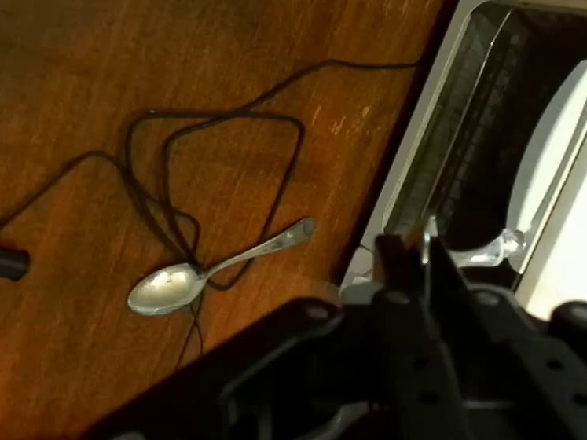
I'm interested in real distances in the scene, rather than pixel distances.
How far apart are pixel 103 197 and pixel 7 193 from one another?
6.4cm

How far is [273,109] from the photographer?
1.592ft

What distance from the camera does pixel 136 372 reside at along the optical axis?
0.49 metres

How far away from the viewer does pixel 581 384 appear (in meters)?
0.09

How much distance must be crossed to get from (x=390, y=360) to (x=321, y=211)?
1.569 feet

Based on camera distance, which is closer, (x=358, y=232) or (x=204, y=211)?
(x=204, y=211)

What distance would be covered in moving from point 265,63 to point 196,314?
0.736 feet

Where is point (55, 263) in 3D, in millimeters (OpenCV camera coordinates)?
(-165, 30, 403)

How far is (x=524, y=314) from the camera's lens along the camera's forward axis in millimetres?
126

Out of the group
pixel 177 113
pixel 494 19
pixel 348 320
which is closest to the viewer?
pixel 348 320

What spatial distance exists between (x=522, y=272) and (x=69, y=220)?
0.36 metres

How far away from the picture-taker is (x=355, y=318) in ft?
0.42

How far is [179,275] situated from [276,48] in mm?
201

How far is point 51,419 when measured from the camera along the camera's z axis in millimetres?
449

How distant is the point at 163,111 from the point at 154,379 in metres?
0.24

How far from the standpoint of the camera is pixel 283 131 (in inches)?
19.74

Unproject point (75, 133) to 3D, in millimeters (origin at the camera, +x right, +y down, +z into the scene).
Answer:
(-142, -56, 378)

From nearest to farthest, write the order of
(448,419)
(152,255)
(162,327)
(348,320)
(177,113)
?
(448,419)
(348,320)
(177,113)
(152,255)
(162,327)

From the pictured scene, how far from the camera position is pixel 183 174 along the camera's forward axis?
0.45 m

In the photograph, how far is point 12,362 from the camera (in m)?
0.41

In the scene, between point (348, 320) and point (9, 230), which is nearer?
point (348, 320)

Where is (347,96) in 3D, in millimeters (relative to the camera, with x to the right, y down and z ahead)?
(51, -117, 542)

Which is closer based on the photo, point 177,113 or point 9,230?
point 9,230
